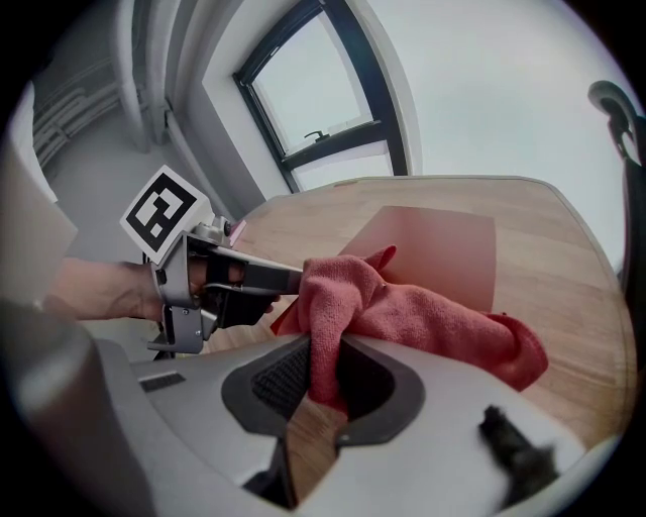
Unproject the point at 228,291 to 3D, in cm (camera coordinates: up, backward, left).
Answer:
(-3.1, -12.4, 8.8)

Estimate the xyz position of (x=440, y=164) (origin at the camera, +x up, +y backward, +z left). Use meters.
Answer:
(0.482, -0.604, -0.599)

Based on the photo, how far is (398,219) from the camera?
0.21 meters

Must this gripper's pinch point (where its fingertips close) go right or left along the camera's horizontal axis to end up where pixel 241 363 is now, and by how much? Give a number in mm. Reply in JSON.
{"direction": "left", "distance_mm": 32}

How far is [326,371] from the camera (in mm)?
89

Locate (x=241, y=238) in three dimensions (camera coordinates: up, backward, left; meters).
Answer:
(0.075, -0.576, 0.340)

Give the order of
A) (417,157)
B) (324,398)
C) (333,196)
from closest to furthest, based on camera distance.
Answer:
(324,398) → (333,196) → (417,157)

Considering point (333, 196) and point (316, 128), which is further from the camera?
point (316, 128)

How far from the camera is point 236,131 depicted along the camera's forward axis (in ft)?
2.76

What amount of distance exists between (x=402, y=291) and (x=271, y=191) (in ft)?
4.25

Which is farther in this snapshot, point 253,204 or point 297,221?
point 253,204

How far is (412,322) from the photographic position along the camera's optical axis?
100 mm

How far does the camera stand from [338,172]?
3.322 ft

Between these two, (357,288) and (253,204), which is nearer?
(357,288)

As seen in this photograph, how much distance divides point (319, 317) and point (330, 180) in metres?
1.19

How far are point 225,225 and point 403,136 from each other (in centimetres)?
83.5

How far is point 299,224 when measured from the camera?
16.92 inches

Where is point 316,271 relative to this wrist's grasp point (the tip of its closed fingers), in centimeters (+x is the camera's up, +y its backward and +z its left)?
(4.2, -1.6, 0.0)

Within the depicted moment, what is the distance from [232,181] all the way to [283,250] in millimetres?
1424

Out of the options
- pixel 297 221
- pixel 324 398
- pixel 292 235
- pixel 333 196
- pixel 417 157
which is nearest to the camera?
pixel 324 398

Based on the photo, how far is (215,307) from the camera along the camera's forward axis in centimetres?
12.2

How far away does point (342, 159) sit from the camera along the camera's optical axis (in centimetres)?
90.8

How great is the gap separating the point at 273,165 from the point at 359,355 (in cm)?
139.6

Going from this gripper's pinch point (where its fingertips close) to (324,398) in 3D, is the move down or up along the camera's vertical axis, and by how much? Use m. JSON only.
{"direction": "down", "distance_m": 0.047}

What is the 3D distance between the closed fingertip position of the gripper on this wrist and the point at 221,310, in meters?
0.10

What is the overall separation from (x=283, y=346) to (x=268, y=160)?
137.5 centimetres

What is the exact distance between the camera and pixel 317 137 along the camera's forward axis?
2.910ft
